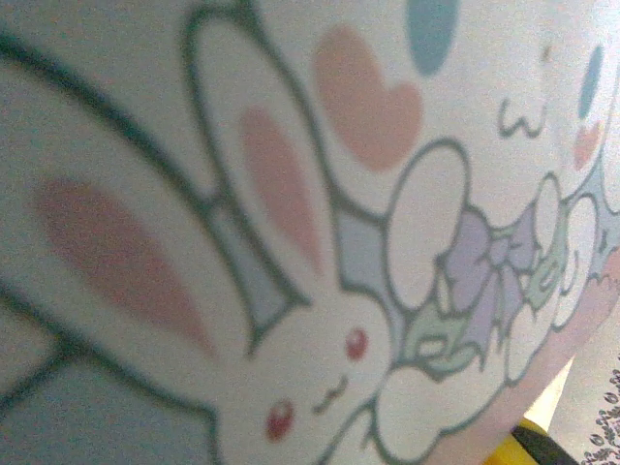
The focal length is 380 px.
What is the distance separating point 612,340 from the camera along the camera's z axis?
54.0 centimetres

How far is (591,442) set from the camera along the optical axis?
514mm
